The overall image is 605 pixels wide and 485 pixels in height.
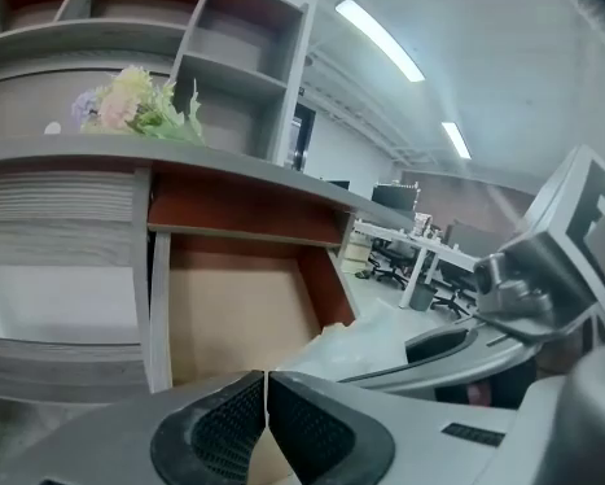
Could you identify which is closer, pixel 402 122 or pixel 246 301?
pixel 246 301

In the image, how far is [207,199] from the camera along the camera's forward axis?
14.7cm

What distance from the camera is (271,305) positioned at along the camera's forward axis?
0.693 ft

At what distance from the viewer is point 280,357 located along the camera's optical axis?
179mm

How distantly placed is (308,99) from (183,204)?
4.018m

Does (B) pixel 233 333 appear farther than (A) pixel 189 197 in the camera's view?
Yes

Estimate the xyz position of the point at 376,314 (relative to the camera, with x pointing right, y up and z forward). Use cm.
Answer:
(4.9, -4.5, 12.0)

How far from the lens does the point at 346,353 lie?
10.8 cm

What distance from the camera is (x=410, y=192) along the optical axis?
2.243m

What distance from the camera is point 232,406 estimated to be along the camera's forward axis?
0.190 ft

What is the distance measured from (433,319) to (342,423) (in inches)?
106.37

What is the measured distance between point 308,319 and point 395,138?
16.384 ft

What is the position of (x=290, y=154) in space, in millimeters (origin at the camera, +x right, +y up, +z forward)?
(-187, 1682, 3669)

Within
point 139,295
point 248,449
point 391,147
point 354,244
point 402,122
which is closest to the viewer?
point 248,449

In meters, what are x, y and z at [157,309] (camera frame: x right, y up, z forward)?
(-0.089, -0.039, 0.094)

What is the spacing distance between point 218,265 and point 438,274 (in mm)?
4803

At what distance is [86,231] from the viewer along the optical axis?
0.278ft

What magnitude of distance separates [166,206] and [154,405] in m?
0.129

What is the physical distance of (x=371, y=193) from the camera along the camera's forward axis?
188.29 inches

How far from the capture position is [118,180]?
93mm

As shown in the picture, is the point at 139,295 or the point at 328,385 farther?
the point at 139,295

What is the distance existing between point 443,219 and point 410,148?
1814 millimetres

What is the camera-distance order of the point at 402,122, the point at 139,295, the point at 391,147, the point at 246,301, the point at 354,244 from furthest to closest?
the point at 391,147 → the point at 402,122 → the point at 354,244 → the point at 246,301 → the point at 139,295
